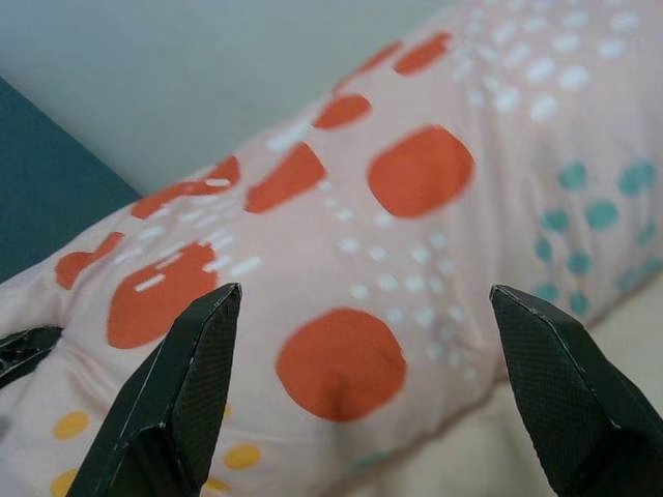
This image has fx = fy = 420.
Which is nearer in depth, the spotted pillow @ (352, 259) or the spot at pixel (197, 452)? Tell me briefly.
It's the spot at pixel (197, 452).
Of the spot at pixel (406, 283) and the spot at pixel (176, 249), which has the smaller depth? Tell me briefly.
The spot at pixel (406, 283).
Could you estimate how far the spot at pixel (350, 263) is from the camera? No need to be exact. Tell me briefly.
It's about 222 mm away.
